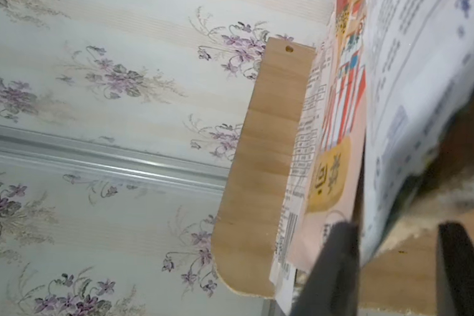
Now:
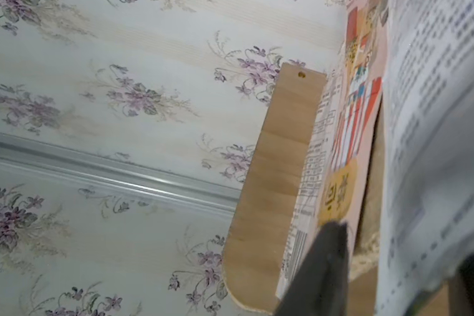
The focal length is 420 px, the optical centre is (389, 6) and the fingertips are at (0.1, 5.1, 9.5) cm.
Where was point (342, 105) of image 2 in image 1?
[332, 78]
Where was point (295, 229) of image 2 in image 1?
[288, 211]
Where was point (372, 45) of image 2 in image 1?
[364, 10]
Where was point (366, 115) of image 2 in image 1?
[360, 88]
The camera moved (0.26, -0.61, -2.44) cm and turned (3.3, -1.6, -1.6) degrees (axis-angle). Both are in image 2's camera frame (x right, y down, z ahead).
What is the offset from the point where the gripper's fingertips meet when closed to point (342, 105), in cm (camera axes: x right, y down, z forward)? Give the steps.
Same point in image 1: (332, 78)
Lens distortion: small
Corrected for the turn = (332, 78) rotated by (-3.3, 1.6, 1.6) degrees = (341, 101)
Shift in y = 101 - 105 = -4 px, too small to triangulate
Estimated depth ≈ 26.9 cm
Right of the camera ≈ -3.0 cm
Down from the camera ≈ 5.9 cm
Offset = (right, down, depth) - fingertips = (-3.0, 5.9, 26.9) - (0.1, 5.1, 9.5) = (-3.1, 0.8, 17.4) cm
Between the fingers? no
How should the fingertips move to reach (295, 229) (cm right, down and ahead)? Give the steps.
Same point in image 1: (288, 211)
Lens distortion: small
Corrected for the turn = (288, 211) rotated by (-3.3, 1.6, 1.6) degrees = (291, 238)
Shift in y = 238 - 229 = 9 px, too small to triangulate
Estimated depth ≈ 29.8 cm
Right of the camera ≈ -6.6 cm
Down from the camera ≈ 14.8 cm
Offset = (right, down, depth) - fingertips = (-6.6, 14.8, 29.8) - (0.1, 5.1, 9.5) = (-6.7, 9.7, 20.3) cm
Between the fingers? no
